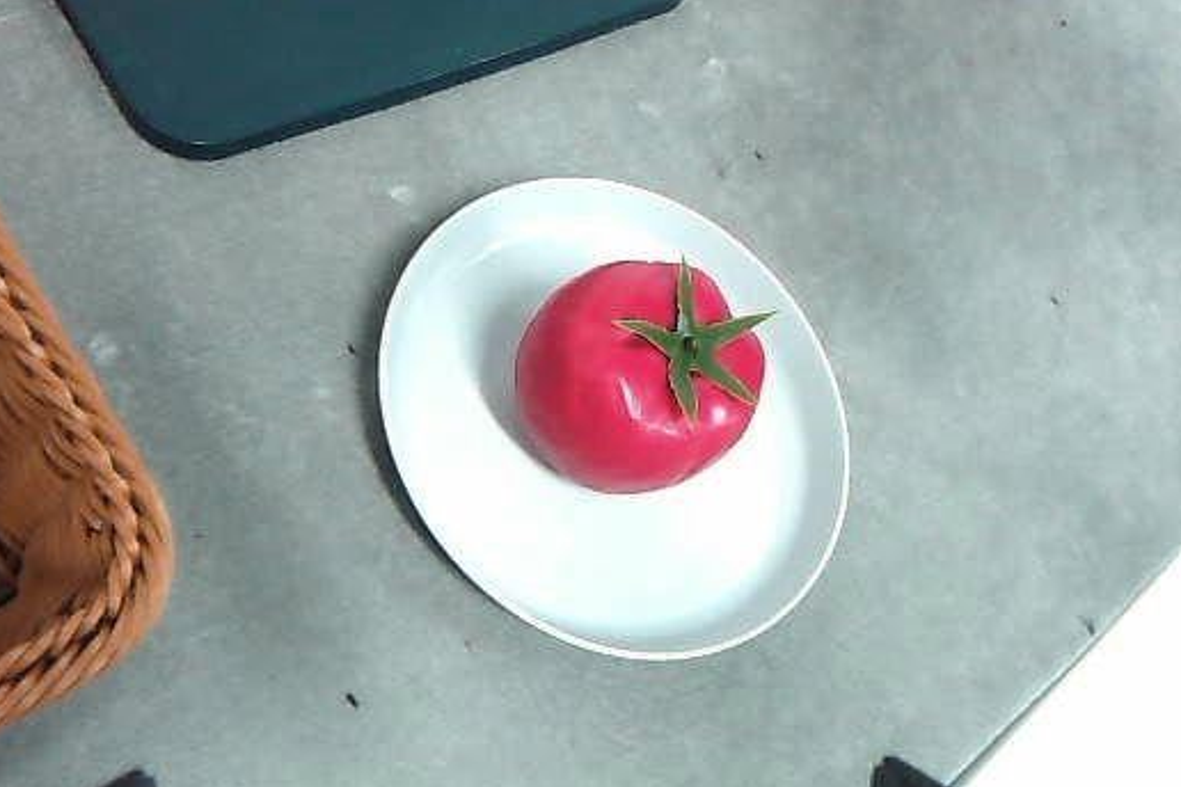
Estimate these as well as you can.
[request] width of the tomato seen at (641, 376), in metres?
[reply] 0.081 m
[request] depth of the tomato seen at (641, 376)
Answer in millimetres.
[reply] 328 mm
